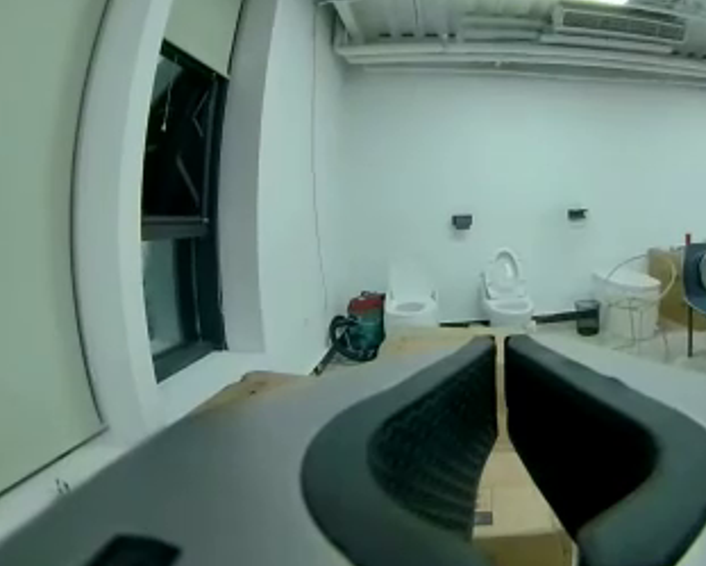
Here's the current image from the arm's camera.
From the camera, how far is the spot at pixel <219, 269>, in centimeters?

186.3

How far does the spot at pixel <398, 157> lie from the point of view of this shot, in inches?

115.1

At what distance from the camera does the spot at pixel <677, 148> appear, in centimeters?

216.3

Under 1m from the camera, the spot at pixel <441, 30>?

no

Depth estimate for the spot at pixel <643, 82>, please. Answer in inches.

83.4

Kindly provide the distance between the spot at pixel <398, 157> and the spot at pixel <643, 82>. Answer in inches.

104.5

